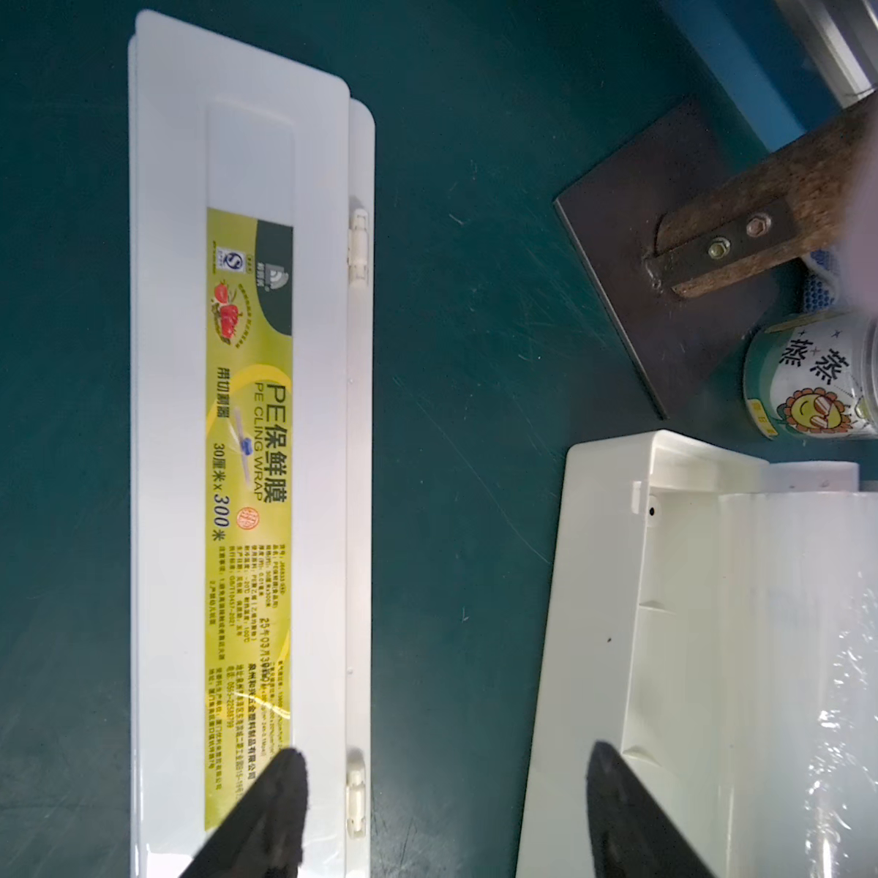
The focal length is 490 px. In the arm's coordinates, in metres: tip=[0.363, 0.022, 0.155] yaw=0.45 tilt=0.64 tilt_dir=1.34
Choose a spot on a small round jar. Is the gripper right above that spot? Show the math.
Small round jar: at (846, 382)
Spot straight below the gripper: (326, 614)
Gap right in the picture ≈ 0.290 m
Gap up in the picture ≈ 0.104 m
Picture right, in the arm's axes = (cos(yaw), sin(yaw)) = (cos(0.45), sin(0.45)) = (0.900, 0.435)
Picture up, in the arm's axes = (-sin(yaw), cos(yaw)) = (-0.435, 0.900)
Move = gap right × picture right + gap up × picture up = 0.290 × (0.900, 0.435) + 0.104 × (-0.435, 0.900) = (0.216, 0.220) m
New position = tip + move = (0.363, 0.022) + (0.216, 0.220) = (0.579, 0.242) m
Distance to move = √(0.216² + 0.220²) = 0.308 m
Lined up (within 0.02 m)? 0.308 ≥ 0.02, so no
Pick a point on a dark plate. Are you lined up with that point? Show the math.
Dark plate: at (627, 250)
Spot straight below the gripper: (326, 614)
Gap right in the picture ≈ 0.179 m
Gap up in the picture ≈ 0.178 m
Picture right, in the arm's axes = (cos(yaw), sin(yaw)) = (cos(0.45), sin(0.45)) = (0.900, 0.435)
Picture up, in the arm's axes = (-sin(yaw), cos(yaw)) = (-0.435, 0.900)
Move = gap right × picture right + gap up × picture up = 0.179 × (0.900, 0.435) + 0.178 × (-0.435, 0.900) = (0.084, 0.238) m
New position = tip + move = (0.363, 0.022) + (0.084, 0.238) = (0.447, 0.260) m
Distance to move = √(0.084² + 0.238²) = 0.252 m
Lined up (within 0.02 m)? 0.252 ≥ 0.02, so no
